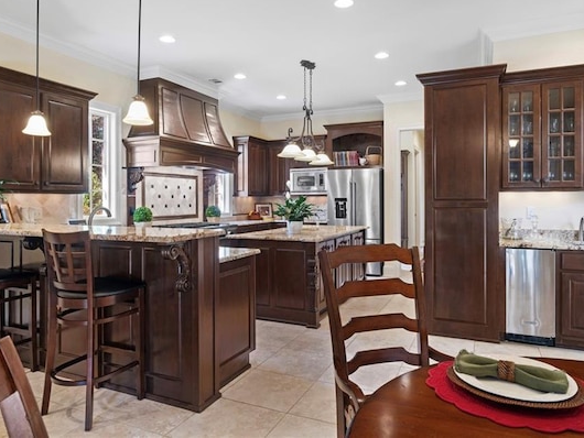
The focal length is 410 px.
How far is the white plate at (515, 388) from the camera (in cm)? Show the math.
Edges: (453, 366), (578, 389)
Physical size ≈ 31.4 cm
Size in the image = √((578 - 453)² + (389 - 366)²) = 127 px
Depth = focal length × physical size / size in the image = 410 × 31.4 / 127 = 101.4 cm
